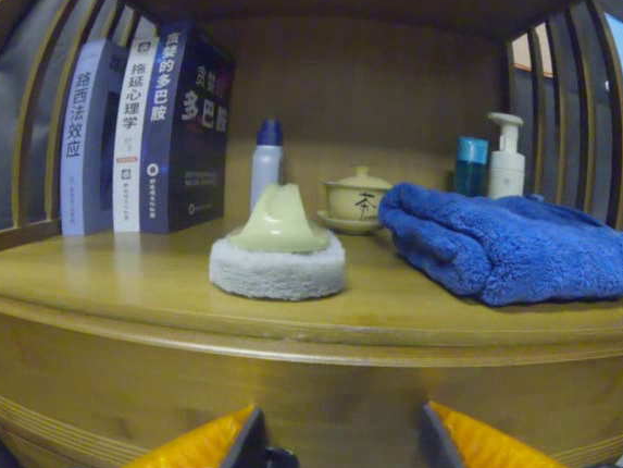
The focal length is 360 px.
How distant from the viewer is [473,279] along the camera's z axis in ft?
0.529

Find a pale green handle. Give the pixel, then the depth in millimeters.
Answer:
(278, 239), 167 millimeters

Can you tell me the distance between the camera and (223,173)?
46.5 cm

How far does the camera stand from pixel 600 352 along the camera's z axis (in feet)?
0.395

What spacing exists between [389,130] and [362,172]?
12.7 cm

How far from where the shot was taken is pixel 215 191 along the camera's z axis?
0.444m

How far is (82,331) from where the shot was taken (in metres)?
0.127

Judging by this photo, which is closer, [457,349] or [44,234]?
[457,349]

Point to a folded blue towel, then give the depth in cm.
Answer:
(514, 247), 15.0 cm

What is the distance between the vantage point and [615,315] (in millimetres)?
149

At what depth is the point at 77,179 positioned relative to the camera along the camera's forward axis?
29.3 cm

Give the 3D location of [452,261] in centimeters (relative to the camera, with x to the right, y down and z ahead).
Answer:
(7.5, 1.6, 17.8)

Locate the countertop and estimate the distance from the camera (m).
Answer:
[129, 279], 0.180 m

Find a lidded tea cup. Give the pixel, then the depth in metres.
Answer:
(353, 197), 0.351 metres

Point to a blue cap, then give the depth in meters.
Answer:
(270,135), 0.373 meters

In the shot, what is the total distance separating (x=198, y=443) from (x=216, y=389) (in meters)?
0.030

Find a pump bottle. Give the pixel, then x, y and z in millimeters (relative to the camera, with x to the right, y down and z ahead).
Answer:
[506, 156], at (218, -109, 357)

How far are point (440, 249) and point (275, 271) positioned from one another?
0.300 ft

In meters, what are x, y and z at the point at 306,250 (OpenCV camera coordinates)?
(-0.003, 0.009, 0.171)

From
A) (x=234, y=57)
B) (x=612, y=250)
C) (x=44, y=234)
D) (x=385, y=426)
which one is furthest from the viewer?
(x=234, y=57)

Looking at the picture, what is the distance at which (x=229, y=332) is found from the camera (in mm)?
138

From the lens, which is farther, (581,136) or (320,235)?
(581,136)

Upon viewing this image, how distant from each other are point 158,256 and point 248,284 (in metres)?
0.108
